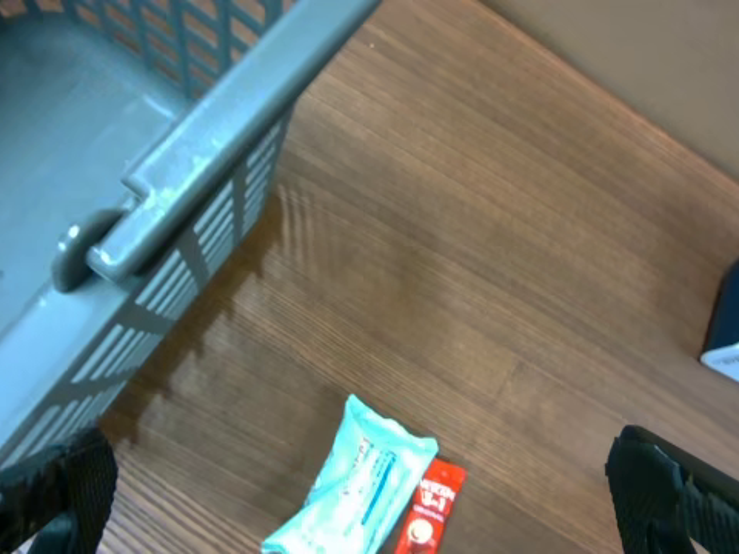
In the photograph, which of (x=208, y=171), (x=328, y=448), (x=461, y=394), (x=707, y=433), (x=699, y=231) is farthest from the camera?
(x=699, y=231)

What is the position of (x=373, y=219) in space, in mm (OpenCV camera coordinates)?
(3, -48, 420)

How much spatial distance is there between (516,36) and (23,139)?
0.435m

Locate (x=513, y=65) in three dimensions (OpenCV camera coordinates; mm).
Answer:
(138, -202, 478)

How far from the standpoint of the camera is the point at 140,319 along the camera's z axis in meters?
0.232

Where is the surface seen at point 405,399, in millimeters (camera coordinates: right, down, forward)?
(28, 96, 395)

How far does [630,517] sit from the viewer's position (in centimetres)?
8.8

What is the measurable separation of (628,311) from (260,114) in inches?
16.12

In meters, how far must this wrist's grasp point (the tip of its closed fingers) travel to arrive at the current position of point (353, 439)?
0.291

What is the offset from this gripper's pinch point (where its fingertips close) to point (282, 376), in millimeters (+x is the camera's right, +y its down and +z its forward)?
(-64, 42, 286)

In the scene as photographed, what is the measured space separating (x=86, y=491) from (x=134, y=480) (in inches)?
12.00

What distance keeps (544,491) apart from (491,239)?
211mm

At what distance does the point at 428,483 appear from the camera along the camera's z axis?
377 millimetres

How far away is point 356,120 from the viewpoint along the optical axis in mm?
437

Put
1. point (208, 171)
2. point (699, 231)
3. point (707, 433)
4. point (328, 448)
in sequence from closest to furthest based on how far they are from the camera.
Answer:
point (208, 171), point (328, 448), point (707, 433), point (699, 231)

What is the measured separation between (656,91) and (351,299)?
0.351m

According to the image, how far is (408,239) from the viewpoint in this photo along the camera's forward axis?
42.2 cm

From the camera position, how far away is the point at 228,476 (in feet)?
1.179

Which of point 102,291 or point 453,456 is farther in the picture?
point 453,456

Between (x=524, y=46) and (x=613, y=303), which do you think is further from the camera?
(x=524, y=46)

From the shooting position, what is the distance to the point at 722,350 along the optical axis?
0.423m

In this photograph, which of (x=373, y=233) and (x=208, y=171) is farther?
(x=373, y=233)

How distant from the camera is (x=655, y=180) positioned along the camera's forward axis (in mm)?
480

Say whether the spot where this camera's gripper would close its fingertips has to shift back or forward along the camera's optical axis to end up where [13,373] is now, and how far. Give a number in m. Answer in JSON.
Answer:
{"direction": "forward", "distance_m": 0.041}

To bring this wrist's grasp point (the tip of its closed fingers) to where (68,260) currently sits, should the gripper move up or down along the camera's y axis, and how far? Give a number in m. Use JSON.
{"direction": "up", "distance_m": 0.038}

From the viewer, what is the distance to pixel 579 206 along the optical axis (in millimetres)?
459

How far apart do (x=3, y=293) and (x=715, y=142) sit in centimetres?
61.7
